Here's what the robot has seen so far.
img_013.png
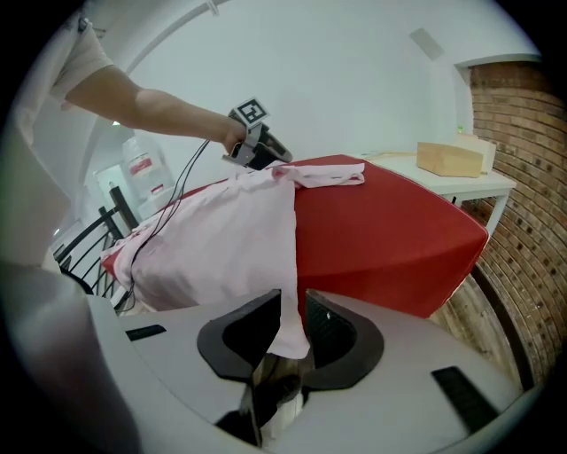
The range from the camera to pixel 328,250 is 6 inches.
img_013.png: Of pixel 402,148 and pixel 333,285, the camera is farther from pixel 402,148.
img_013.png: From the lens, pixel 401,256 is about 4 inches away.
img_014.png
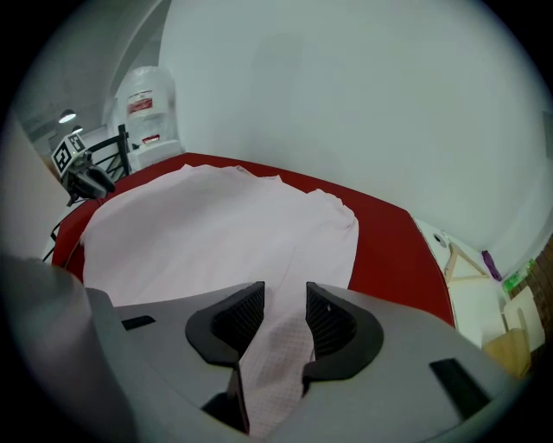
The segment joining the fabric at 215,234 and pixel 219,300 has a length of 5 inches.
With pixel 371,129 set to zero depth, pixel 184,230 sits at -5 inches.
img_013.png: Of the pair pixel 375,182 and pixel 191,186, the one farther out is pixel 191,186.
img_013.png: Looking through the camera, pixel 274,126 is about 27 inches away.
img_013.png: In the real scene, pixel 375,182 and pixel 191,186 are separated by 46 inches, point to point.
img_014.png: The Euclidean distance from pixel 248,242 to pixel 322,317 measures 5 inches.
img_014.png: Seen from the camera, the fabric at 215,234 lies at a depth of 7 inches.
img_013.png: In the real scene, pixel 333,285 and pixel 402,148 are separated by 41 inches, point to point.
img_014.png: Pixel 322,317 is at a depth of 3 inches.
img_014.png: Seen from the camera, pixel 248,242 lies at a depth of 7 inches.
